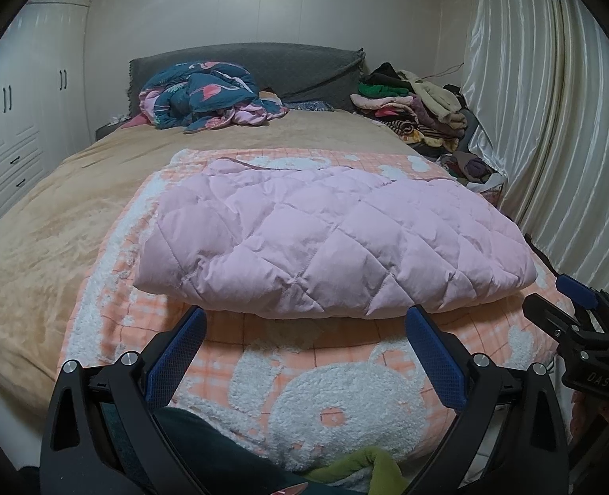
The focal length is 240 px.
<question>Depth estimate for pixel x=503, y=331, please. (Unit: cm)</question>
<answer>26.8cm</answer>
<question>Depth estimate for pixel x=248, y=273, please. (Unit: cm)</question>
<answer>21.2cm</answer>
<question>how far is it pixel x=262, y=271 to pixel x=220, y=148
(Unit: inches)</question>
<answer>29.3in</answer>
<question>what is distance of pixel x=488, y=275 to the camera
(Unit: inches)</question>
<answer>9.8in</answer>
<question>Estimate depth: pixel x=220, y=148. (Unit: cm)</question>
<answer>79.6cm</answer>
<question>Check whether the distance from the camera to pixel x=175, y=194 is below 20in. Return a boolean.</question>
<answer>true</answer>
